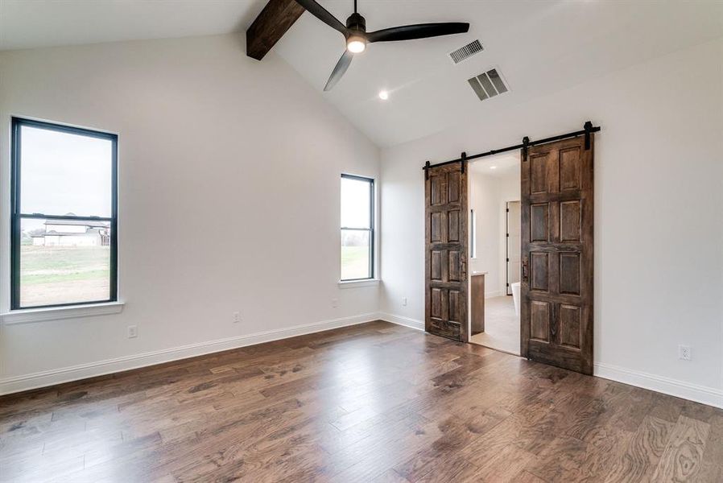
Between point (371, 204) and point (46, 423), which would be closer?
point (46, 423)

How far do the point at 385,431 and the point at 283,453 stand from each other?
718 millimetres

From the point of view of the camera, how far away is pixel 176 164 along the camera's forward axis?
12.5 feet

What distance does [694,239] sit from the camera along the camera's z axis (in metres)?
2.83

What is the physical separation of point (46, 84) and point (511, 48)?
4515 mm

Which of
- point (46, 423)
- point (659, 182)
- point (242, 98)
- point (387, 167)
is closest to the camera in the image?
point (46, 423)

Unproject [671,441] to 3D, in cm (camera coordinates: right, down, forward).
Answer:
(213, 138, 227)

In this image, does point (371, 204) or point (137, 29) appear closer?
point (137, 29)

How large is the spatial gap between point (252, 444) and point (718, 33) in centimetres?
478

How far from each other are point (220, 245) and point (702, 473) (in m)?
4.55

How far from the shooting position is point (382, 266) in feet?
19.1

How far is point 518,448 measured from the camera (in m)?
2.19

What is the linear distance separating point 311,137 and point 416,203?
1.91 metres

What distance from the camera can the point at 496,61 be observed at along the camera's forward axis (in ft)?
11.5

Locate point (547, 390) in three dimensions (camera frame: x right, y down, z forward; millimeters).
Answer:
(1713, 1372, 3033)

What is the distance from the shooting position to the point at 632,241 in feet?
10.3

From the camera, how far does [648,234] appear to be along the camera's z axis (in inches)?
120

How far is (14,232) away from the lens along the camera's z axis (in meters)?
3.03

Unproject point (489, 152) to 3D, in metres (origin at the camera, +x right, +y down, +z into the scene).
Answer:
(1.63, -1.13, 4.20)

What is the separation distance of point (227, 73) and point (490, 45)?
312cm

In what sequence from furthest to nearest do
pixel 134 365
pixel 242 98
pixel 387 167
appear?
1. pixel 387 167
2. pixel 242 98
3. pixel 134 365

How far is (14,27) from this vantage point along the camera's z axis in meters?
2.70

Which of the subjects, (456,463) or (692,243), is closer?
(456,463)
